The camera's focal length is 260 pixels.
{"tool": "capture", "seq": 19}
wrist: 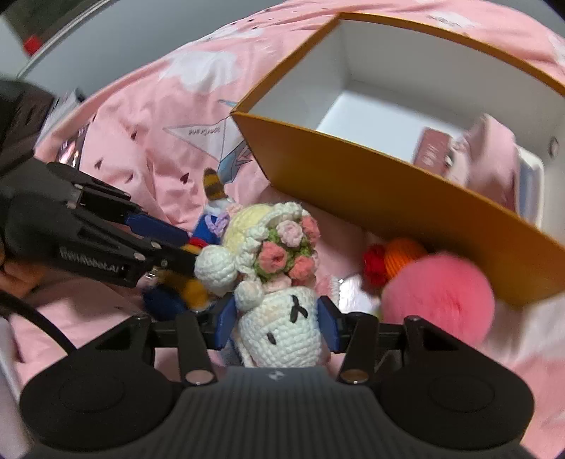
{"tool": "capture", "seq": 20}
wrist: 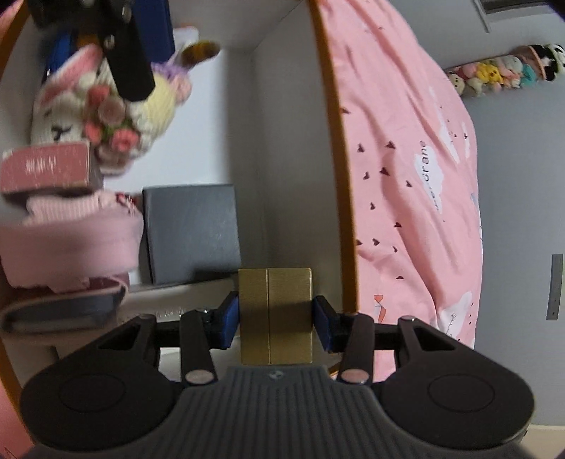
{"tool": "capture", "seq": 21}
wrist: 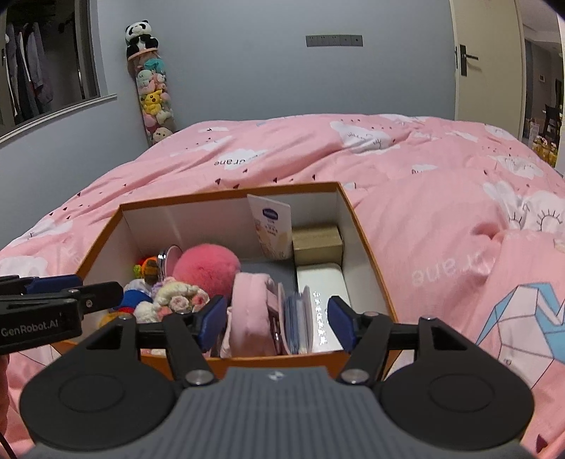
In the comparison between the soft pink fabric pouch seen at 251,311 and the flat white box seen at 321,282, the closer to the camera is the soft pink fabric pouch.
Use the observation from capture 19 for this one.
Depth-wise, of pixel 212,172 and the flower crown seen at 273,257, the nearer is the flower crown seen at 273,257.
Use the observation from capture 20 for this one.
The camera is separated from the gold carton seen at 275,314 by 14 cm.
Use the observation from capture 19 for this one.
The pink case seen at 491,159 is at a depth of 11 cm.
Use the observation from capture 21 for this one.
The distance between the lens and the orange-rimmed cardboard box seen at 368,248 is 22 cm.
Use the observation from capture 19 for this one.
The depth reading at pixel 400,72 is 25 cm.
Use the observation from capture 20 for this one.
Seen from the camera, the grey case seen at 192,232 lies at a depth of 19 cm.
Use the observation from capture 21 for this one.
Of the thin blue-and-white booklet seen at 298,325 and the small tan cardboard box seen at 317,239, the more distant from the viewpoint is the small tan cardboard box.
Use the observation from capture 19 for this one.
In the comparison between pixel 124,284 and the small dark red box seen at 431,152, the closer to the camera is pixel 124,284.
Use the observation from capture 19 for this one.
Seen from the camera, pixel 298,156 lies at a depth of 20 cm.
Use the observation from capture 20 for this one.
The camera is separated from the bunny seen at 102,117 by 12 cm.
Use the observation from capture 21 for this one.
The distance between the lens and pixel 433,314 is 21 cm.
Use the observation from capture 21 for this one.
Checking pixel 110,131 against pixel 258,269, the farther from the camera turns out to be pixel 110,131.
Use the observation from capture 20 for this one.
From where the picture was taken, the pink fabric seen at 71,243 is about 8 cm away.
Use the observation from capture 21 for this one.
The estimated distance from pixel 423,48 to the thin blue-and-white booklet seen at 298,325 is 222 cm.
